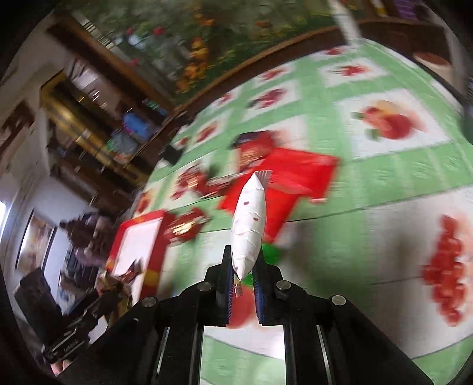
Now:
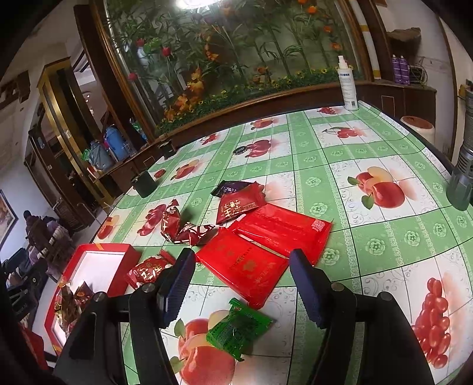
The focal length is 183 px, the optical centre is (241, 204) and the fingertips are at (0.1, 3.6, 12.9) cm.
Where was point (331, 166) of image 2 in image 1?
[336, 104]
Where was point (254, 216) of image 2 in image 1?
[268, 160]
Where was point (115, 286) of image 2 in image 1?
[156, 248]
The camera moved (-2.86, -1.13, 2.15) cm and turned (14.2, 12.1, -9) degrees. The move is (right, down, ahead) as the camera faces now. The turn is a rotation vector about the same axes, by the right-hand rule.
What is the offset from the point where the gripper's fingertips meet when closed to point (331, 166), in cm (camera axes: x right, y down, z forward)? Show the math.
Match in image 1: (336, 104)
Lens distortion: too large to triangulate
Depth ~ 26.4 cm
Right of the camera ~ 14.5 cm
Down from the camera ~ -6.1 cm
Offset = (right, down, depth) - fingertips = (14.5, -6.1, 26.4) - (0.1, 3.6, 12.9) = (14.4, -9.7, 13.5) cm
Between the fingers? no
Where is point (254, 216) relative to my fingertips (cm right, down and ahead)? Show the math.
Match in image 1: (268, 160)
Lens distortion: small
Corrected for the turn = (268, 160) rotated by (-14.2, -12.1, 9) degrees = (232, 208)
Parallax in x = 232 - 254 = -22 px
Pixels from centre = 232 - 241 = -9 px
Depth = (focal length * move right - pixels from centre * move ahead) / parallax = (183 * (-2.86) - (-9) * 2.15) / (-22) = (-523.38 - (-19.35)) / (-22) = -504.03 / (-22) = 22.9 cm
Right of the camera = (x - centre x) * depth / focal length = (254 - 241) * 22.9 / 183 = 1.6 cm
Down from the camera = (y - centre y) * depth / focal length = (216 - 204) * 22.9 / 183 = 1.5 cm
Offset = (right, down, depth) - fingertips = (1.6, 1.5, 22.9) - (0.1, 3.6, 12.9) = (1.5, -2.1, 10.0) cm
Between the fingers? no
